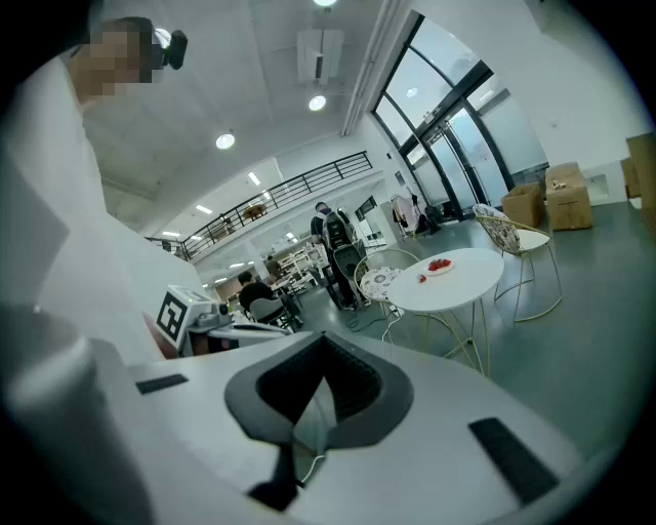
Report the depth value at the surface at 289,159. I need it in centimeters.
481.0 cm

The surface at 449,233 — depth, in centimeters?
311.7 cm

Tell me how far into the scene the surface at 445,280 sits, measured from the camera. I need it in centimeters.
49.7 cm

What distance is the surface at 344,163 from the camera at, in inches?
197.3 in

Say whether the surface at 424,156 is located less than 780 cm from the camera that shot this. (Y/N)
Y

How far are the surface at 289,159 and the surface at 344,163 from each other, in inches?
76.8 in

